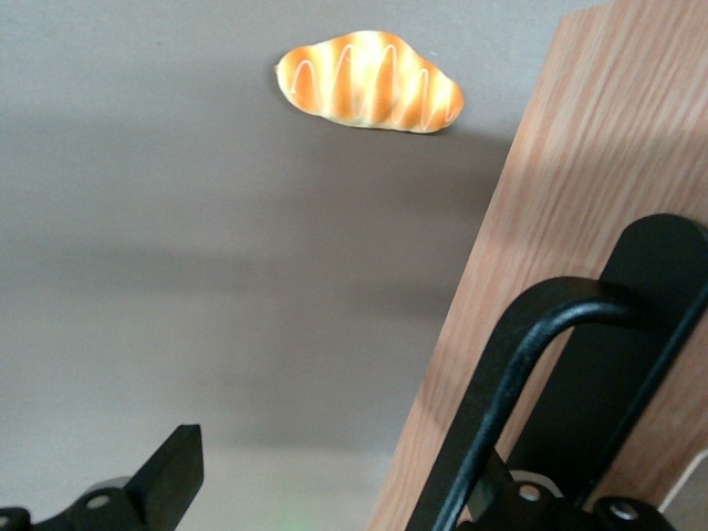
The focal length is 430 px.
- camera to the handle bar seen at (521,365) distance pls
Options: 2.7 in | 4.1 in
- 4.1 in
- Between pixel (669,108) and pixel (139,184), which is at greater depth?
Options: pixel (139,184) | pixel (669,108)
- pixel (139,184)
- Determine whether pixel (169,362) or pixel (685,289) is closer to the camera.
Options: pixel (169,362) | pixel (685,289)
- pixel (685,289)
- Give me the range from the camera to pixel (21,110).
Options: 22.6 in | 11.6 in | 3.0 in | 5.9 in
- 11.6 in
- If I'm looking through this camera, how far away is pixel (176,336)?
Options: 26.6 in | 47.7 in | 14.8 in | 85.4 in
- 14.8 in
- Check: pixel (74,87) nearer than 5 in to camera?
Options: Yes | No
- No
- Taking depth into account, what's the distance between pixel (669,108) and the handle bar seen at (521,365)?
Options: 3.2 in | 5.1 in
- 3.2 in
